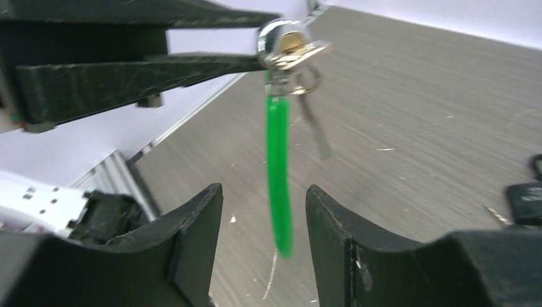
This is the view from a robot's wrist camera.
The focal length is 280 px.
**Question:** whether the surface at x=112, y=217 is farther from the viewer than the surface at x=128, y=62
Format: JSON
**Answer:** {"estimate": true}

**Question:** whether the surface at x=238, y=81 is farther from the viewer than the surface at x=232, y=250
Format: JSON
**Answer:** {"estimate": true}

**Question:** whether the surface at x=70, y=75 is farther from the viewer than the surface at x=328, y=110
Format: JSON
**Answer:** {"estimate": false}

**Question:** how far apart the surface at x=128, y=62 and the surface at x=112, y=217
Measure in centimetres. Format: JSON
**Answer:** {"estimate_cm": 36.4}

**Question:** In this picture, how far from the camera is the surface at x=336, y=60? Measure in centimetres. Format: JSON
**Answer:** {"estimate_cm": 65.2}

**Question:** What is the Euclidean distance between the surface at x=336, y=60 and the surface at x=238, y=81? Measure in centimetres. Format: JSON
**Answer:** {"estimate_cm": 25.6}

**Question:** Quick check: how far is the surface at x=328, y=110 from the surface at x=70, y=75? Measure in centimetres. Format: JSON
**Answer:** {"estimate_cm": 50.8}

